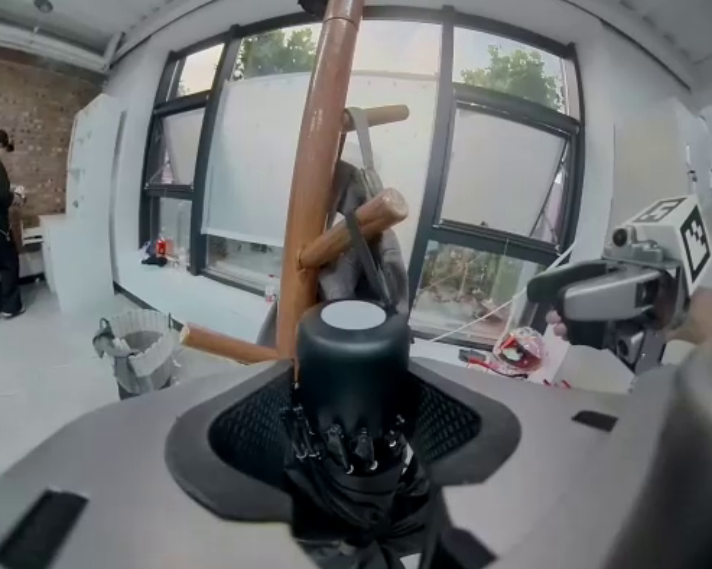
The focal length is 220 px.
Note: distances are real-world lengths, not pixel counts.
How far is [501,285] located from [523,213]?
0.522 meters

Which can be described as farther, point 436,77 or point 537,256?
point 537,256

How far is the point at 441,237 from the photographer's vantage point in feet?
3.925

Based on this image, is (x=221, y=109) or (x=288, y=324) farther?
(x=221, y=109)

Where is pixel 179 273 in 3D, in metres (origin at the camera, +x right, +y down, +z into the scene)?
(-1.547, -0.052, 1.600)

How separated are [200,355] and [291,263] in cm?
166.4

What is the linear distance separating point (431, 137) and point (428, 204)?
0.431 m

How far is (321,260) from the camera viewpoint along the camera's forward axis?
15.8cm

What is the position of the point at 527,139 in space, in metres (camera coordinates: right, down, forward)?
(1.135, -0.895, 1.013)

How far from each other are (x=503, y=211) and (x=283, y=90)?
1759 mm

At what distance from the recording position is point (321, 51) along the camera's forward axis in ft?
0.378

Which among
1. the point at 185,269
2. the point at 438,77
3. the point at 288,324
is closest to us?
the point at 288,324

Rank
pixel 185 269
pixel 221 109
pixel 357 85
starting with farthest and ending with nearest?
pixel 185 269, pixel 221 109, pixel 357 85

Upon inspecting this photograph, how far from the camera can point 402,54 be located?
93.2 centimetres

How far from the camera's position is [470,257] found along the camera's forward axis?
134.8 centimetres

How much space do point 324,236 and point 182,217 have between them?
2.315 metres

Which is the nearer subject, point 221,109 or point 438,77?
point 438,77

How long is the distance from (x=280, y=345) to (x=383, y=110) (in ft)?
0.769

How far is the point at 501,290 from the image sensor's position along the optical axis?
1.423 meters

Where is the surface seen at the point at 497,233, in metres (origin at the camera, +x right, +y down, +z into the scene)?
(0.854, -0.286, 1.159)

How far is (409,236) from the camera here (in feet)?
4.308

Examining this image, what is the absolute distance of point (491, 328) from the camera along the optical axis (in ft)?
4.950

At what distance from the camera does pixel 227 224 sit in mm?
1544
